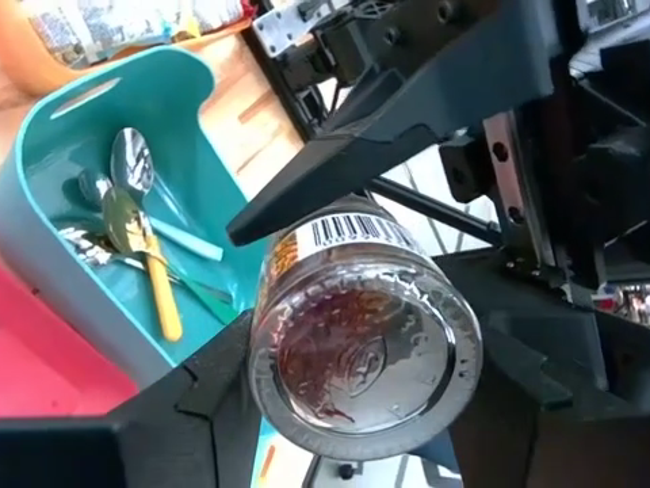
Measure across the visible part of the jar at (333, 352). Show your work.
Actual size ~ 3.8 cm
Edge pixels: (261, 410), (438, 268)
Size in the image = sqrt((438 - 261)**2 + (410 - 268)**2) = 227 px
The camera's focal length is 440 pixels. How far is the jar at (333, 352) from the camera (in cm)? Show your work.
Distance = focal length * actual size / size in the image = 440 * 3.8 / 227 = 7.4 cm
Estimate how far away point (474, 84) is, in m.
0.09
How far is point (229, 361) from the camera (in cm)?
7.6
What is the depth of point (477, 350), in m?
0.07
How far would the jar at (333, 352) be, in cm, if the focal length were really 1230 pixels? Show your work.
Distance = focal length * actual size / size in the image = 1230 * 3.8 / 227 = 20.6 cm
